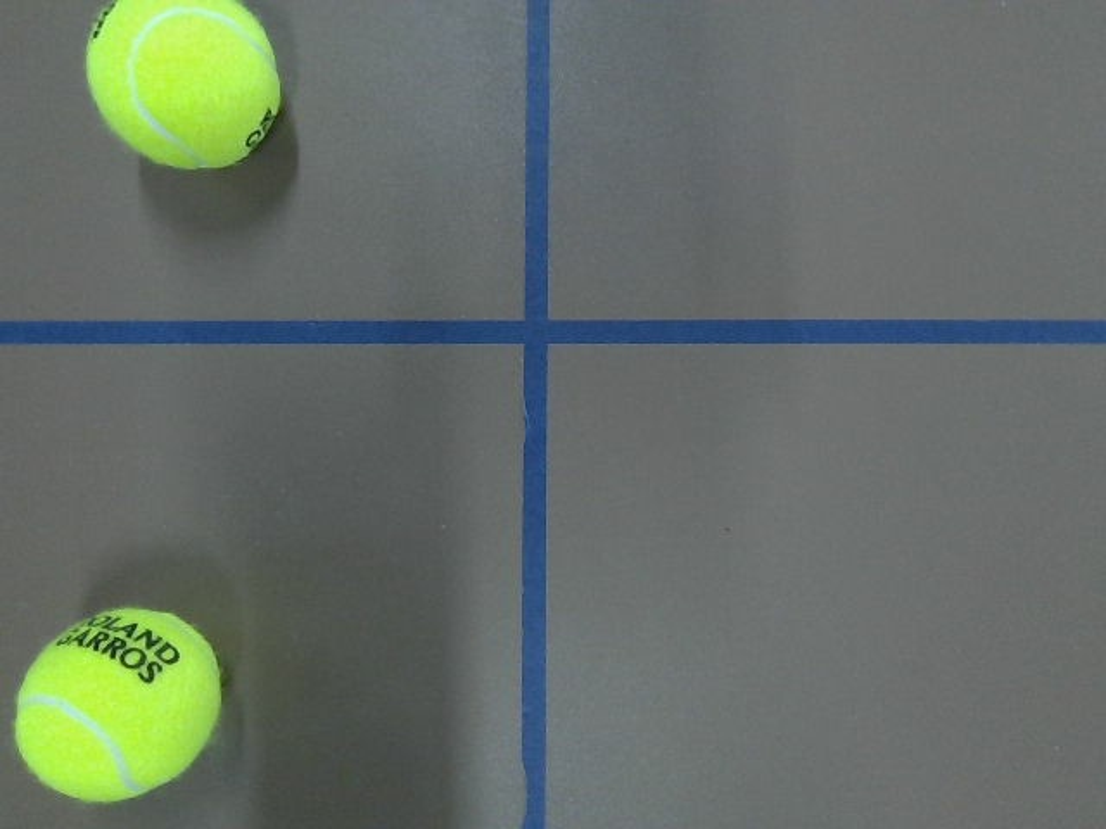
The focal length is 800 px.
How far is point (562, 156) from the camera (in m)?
0.344
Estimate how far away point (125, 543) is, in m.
0.339
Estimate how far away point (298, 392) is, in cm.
34.1
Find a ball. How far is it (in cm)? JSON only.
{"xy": [116, 707], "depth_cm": 27.4}
